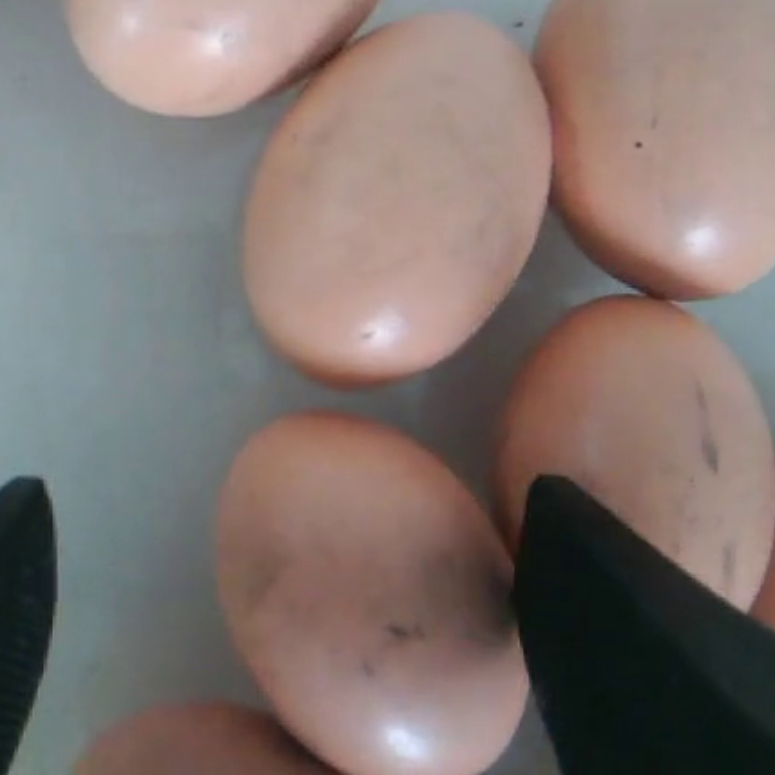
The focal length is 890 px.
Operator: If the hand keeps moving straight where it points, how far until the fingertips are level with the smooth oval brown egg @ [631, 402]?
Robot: approx. 13 mm
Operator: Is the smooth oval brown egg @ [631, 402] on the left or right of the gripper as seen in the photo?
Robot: right
